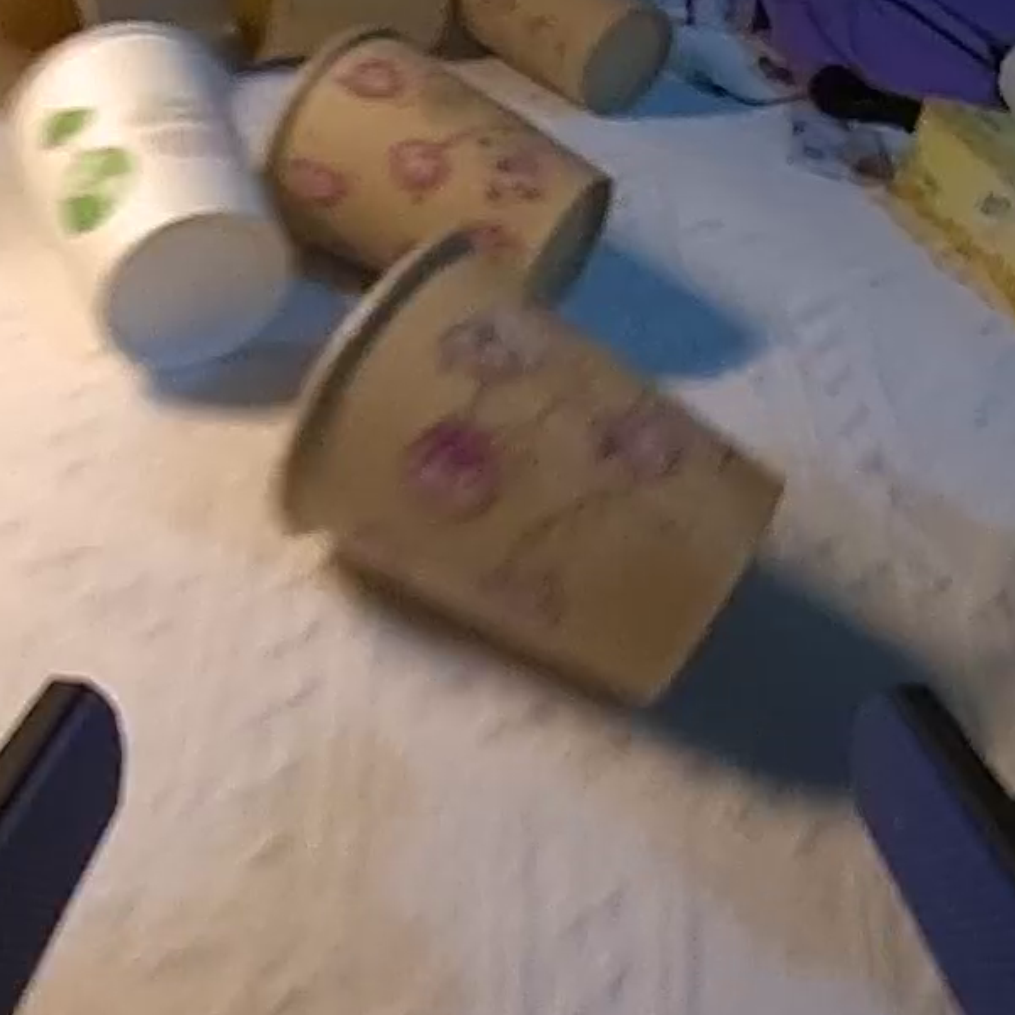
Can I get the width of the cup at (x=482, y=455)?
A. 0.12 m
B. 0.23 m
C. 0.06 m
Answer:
C
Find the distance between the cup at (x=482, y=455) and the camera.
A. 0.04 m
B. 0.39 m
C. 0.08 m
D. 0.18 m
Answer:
D
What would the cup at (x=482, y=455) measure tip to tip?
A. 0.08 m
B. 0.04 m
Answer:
A
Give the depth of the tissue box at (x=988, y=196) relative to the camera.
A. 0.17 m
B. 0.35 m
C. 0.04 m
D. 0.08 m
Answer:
B
